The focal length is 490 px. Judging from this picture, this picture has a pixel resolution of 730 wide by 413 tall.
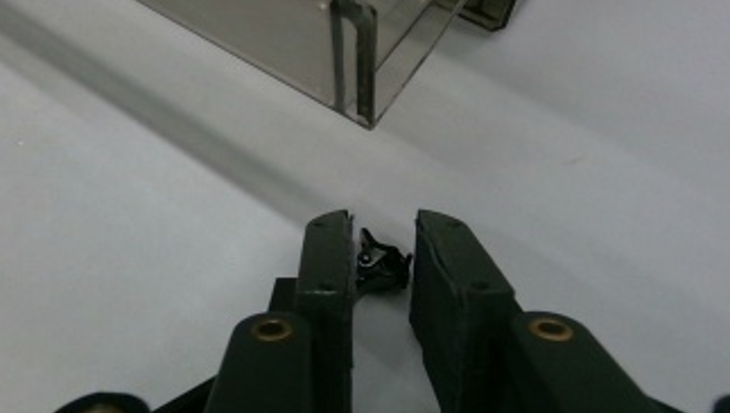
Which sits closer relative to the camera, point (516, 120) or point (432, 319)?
point (432, 319)

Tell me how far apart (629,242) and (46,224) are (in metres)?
0.142

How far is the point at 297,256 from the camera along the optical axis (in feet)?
0.378

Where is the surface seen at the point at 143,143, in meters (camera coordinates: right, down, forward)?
(-0.059, -0.017, 0.127)

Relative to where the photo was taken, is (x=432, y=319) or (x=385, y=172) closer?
(x=432, y=319)

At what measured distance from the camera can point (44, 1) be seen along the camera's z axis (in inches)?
5.86

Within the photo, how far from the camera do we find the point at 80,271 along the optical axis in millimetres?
111

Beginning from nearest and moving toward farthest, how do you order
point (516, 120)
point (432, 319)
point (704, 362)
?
point (432, 319) < point (704, 362) < point (516, 120)

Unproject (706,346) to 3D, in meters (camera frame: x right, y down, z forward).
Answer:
(0.075, 0.031, 0.111)

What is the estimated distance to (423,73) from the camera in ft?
0.467

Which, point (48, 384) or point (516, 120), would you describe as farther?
point (516, 120)

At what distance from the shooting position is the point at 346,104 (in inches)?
3.55

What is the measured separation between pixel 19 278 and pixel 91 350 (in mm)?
26

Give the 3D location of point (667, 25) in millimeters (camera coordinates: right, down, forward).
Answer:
(92, -55, 155)

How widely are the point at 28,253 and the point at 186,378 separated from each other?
50 millimetres

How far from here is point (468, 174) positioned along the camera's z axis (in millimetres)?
128

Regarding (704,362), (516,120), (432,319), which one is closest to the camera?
(432,319)

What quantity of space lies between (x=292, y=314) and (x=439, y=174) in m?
0.070

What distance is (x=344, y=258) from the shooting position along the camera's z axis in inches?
3.14

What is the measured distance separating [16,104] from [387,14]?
0.113 m

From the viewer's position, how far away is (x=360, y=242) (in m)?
0.110

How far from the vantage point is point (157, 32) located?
145mm

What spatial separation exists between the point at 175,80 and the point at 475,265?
0.339 ft
